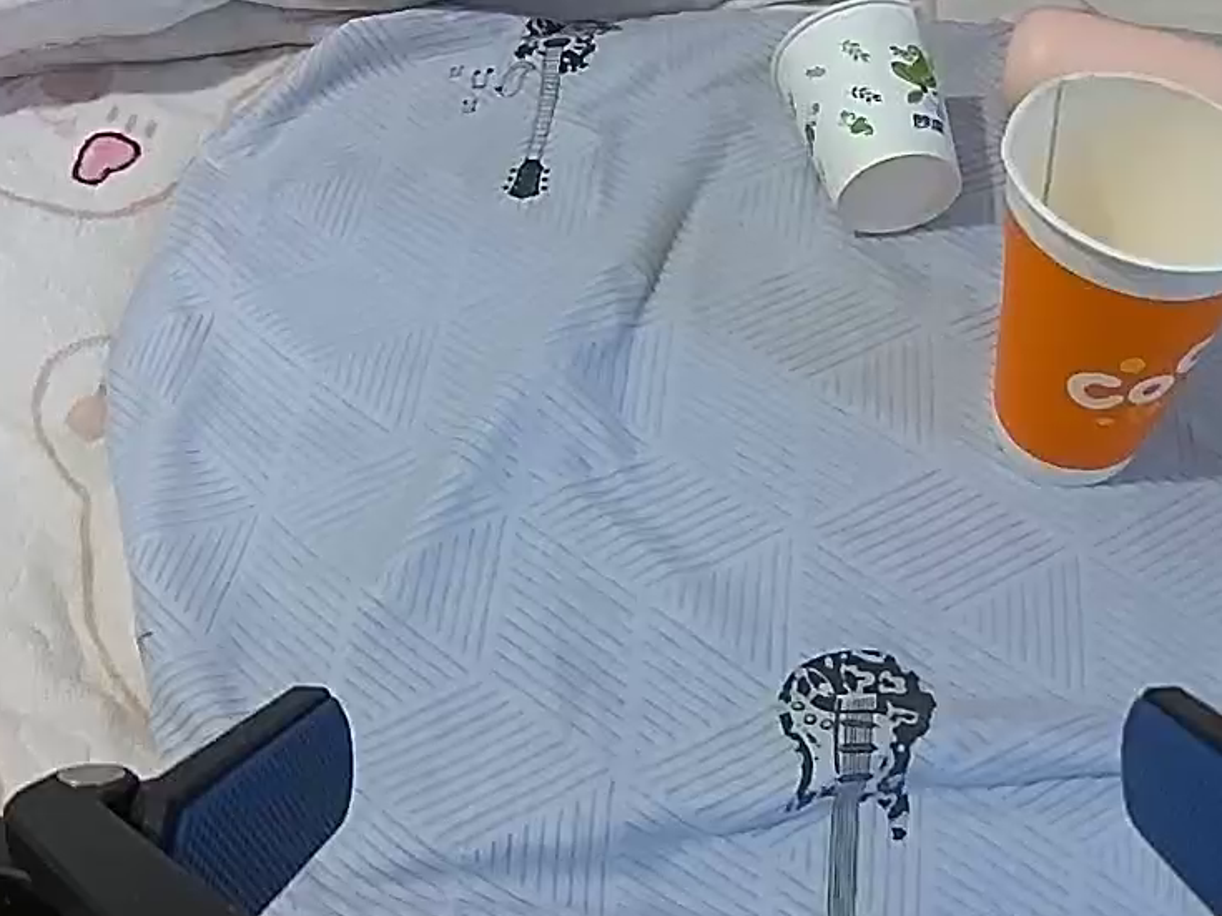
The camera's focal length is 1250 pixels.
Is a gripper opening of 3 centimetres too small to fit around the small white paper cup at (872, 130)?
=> Yes
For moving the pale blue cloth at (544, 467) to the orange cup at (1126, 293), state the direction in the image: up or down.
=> Up
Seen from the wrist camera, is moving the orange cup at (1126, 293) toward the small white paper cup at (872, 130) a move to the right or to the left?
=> Left
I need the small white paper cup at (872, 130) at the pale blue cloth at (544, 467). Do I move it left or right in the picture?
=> Left
